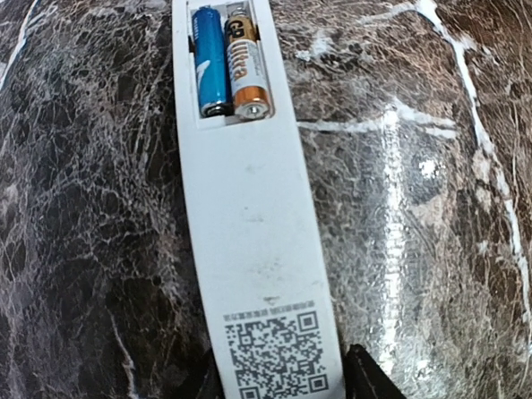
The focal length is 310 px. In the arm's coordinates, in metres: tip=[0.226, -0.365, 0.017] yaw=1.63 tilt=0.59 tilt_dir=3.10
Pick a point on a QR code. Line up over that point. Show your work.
QR code: pixel (278, 352)
Where the gripper would land: (286, 360)
Gap right in the picture ~ -0.004 m
Gap up in the picture ~ 0.008 m
Picture right, in the arm's axes = (cos(yaw), sin(yaw)) = (cos(1.63), sin(1.63)) = (-0.059, 0.998)
Picture up, in the arm's axes = (-sin(yaw), cos(yaw)) = (-0.998, -0.059)
Move = gap right * picture right + gap up * picture up = -0.004 * (-0.059, 0.998) + 0.008 * (-0.998, -0.059) = (-0.008, -0.004) m
New position = tip + move = (0.226, -0.365) + (-0.008, -0.004) = (0.218, -0.369) m
Distance to move = sqrt((-0.008)**2 + (-0.004)**2) = 0.009 m
Lined up already (within 0.02 m)? 0.009 < 0.02, so yes
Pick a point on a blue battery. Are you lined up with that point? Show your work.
Blue battery: pixel (213, 85)
Where the gripper would land: (286, 360)
Gap right in the picture ~ -0.022 m
Gap up in the picture ~ 0.086 m
Picture right, in the arm's axes = (cos(yaw), sin(yaw)) = (cos(1.63), sin(1.63)) = (-0.059, 0.998)
Picture up, in the arm's axes = (-sin(yaw), cos(yaw)) = (-0.998, -0.059)
Move = gap right * picture right + gap up * picture up = -0.022 * (-0.059, 0.998) + 0.086 * (-0.998, -0.059) = (-0.085, -0.027) m
New position = tip + move = (0.226, -0.365) + (-0.085, -0.027) = (0.141, -0.392) m
Distance to move = sqrt((-0.085)**2 + (-0.027)**2) = 0.089 m
Lined up (within 0.02 m)? 0.089 >= 0.02, so no
